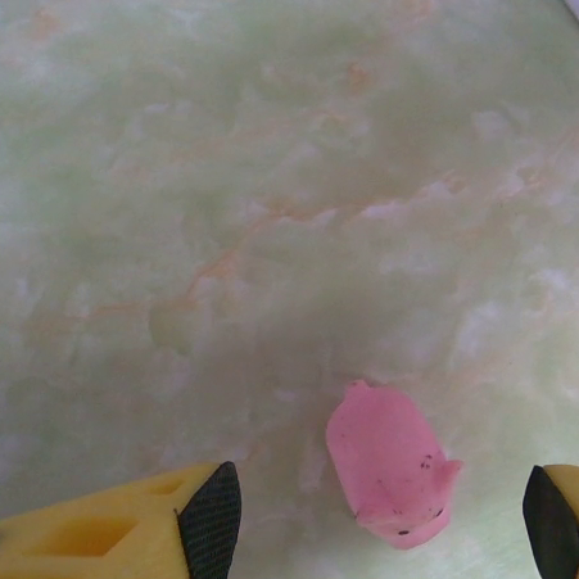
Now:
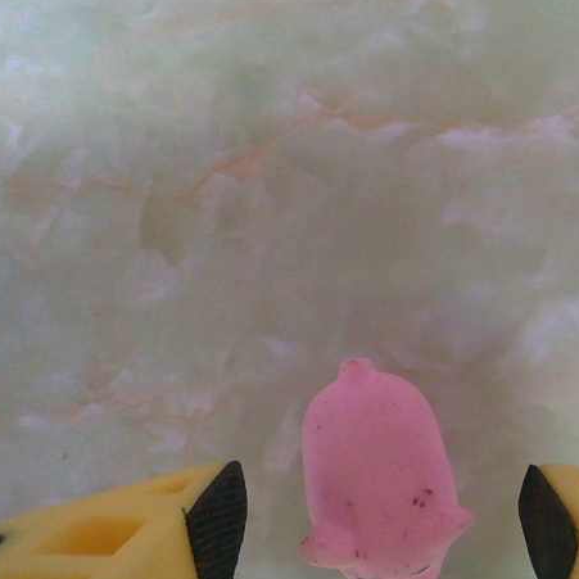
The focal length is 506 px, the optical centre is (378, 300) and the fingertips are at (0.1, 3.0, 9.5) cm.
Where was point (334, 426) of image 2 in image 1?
[353, 432]
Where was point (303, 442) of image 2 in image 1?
[331, 451]
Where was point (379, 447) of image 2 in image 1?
[389, 436]
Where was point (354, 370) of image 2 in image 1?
[356, 389]
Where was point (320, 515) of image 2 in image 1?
[361, 494]
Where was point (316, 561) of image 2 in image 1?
[370, 522]
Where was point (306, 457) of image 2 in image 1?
[337, 460]
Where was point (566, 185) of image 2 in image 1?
[457, 227]
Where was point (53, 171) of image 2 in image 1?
[63, 307]
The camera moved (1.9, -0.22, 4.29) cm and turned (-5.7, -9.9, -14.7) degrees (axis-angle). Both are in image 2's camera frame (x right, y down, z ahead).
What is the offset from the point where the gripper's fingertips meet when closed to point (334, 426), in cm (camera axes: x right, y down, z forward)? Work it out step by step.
Same point in image 1: (353, 432)
Lens distortion: small
Without the rotation = (353, 432) rotated by (5.7, 9.9, 14.7) degrees = (414, 381)
Disparity in x = 414 - 334 = 80 px
Pixels from centre = 414 - 378 = 36 px
Depth = (focal length * move right - pixels from centre * move ahead) / disparity = (506 * 1.9 - 36 * 4.29) / 80 = (961.4 - 154.44) / 80 = 806.96 / 80 = 10.1 cm
Right of the camera = (x - centre x) * depth / focal length = (334 - 378) * 10.1 / 506 = -0.9 cm
Down from the camera = (y - centre y) * depth / focal length = (426 - 300) * 10.1 / 506 = 2.5 cm
From the fingertips = (right, down, depth) - fingertips = (-0.9, 2.5, 10.1) - (0.1, 3.0, 9.5) = (-1.0, -0.5, 0.6) cm
Would the fingertips close on that exact spot? maybe
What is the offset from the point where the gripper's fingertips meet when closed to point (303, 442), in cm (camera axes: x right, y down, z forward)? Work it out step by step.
Same point in image 1: (331, 451)
Lens distortion: small
Without the rotation = (331, 451) rotated by (5.7, 9.9, 14.7) degrees = (388, 392)
Disparity in x = 388 - 303 = 85 px
Pixels from centre = 388 - 378 = 10 px
Depth = (focal length * move right - pixels from centre * move ahead) / disparity = (506 * 1.9 - 10 * 4.29) / 85 = (961.4 - 42.9) / 85 = 918.5 / 85 = 10.8 cm
Right of the camera = (x - centre x) * depth / focal length = (303 - 378) * 10.8 / 506 = -1.6 cm
Down from the camera = (y - centre y) * depth / focal length = (442 - 300) * 10.8 / 506 = 3.0 cm
From the fingertips = (right, down, depth) - fingertips = (-1.6, 3.0, 10.8) - (0.1, 3.0, 9.5) = (-1.7, 0.0, 1.3) cm
Would the fingertips close on that exact spot? maybe
